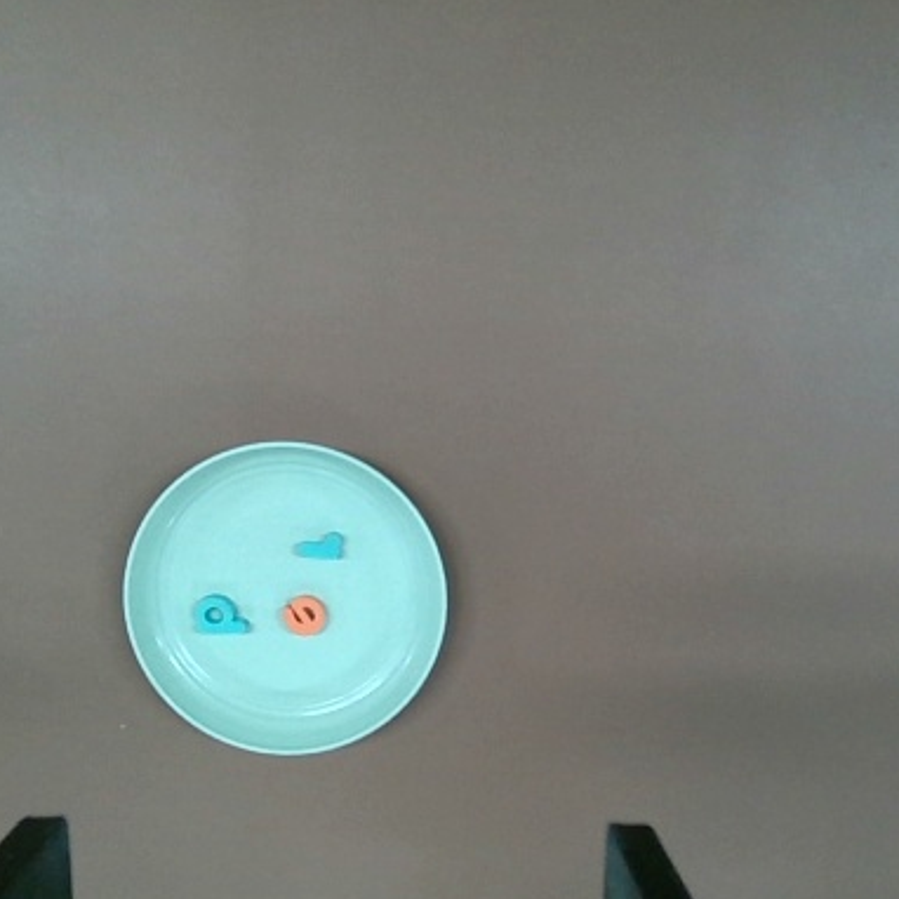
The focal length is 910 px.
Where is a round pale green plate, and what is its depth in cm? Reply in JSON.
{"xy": [236, 530], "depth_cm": 57.0}
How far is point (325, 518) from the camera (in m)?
0.568
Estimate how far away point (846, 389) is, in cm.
55.5
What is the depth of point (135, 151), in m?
0.539
